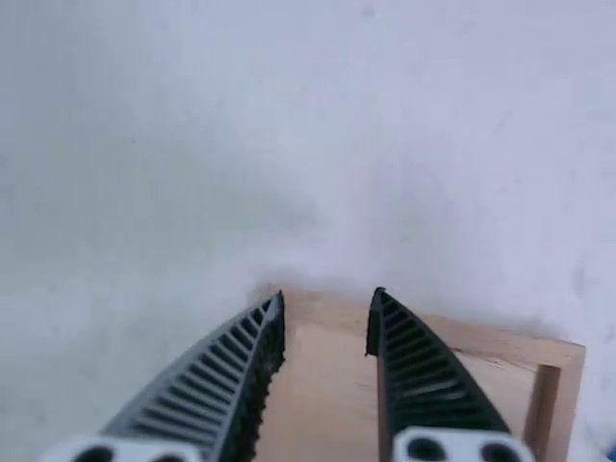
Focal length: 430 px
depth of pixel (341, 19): 6.4 inches
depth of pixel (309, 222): 6.3 inches
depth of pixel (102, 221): 5.9 inches
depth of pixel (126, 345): 5.9 inches
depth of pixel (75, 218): 5.9 inches
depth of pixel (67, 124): 5.9 inches
